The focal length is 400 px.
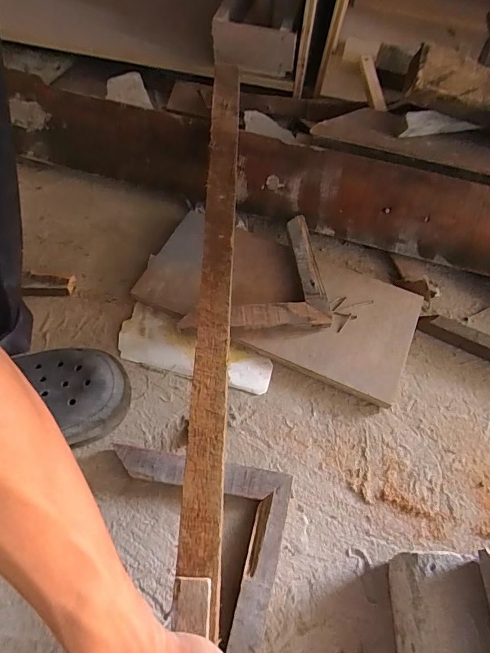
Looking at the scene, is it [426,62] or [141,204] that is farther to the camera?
[141,204]

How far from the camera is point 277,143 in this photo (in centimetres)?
61.5

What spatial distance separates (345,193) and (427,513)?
44.0 centimetres

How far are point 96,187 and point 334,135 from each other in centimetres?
39.5

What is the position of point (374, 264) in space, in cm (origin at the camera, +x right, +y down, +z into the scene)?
(20.2, -9.7, 61.6)

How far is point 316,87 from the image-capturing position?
786mm

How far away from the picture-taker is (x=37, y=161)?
66.7cm

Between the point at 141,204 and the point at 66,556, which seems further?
the point at 141,204

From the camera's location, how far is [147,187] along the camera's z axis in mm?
659

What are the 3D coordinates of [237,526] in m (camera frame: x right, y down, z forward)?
(-0.008, 0.213, 0.421)

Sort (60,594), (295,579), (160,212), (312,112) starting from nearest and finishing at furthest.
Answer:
(60,594) → (295,579) → (160,212) → (312,112)

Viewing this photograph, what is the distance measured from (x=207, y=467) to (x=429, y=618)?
0.750 ft

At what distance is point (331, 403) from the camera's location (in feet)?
1.63

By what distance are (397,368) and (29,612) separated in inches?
18.74

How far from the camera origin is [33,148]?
2.158 feet

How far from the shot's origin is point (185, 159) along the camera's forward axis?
0.62 m

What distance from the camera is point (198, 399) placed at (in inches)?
15.94

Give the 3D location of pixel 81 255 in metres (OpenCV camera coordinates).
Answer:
(-0.248, -0.107, 0.598)

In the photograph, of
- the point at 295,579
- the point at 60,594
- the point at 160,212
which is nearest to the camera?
the point at 60,594

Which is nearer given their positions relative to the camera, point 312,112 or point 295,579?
point 295,579

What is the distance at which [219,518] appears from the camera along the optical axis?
358mm

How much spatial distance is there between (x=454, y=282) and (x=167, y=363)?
445 millimetres

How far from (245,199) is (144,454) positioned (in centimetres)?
40.8
